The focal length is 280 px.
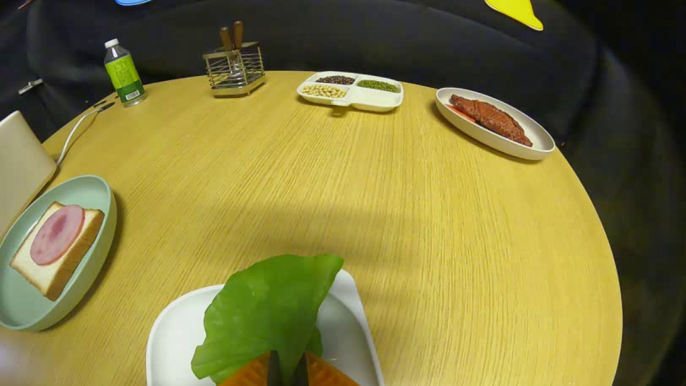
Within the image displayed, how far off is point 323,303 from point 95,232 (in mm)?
222

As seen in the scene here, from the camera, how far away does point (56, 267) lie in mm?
132

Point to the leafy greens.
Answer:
[267,312]

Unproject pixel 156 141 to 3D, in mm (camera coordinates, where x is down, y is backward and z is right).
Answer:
(-102, -334, -262)

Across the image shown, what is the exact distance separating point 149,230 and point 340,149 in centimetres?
22.5

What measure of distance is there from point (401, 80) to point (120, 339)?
68.6 centimetres

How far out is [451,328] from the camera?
15.6cm

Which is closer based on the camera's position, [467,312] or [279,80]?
[467,312]

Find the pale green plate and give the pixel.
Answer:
(39,304)

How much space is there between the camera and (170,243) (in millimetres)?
193

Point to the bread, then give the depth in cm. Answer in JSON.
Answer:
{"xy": [66, 263], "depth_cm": 14.1}

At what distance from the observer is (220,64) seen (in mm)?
416

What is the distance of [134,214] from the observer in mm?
217

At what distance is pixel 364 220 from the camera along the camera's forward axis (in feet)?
0.75

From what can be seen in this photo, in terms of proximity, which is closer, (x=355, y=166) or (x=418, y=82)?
(x=355, y=166)

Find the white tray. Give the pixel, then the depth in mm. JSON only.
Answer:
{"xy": [170, 354], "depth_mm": 120}

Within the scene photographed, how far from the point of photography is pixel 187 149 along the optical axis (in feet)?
1.03

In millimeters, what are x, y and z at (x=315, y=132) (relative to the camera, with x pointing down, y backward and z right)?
(-90, -349, -32)

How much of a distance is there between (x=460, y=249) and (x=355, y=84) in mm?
362

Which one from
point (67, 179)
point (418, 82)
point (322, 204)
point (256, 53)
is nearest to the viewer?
point (322, 204)

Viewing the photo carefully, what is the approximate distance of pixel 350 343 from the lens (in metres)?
0.14
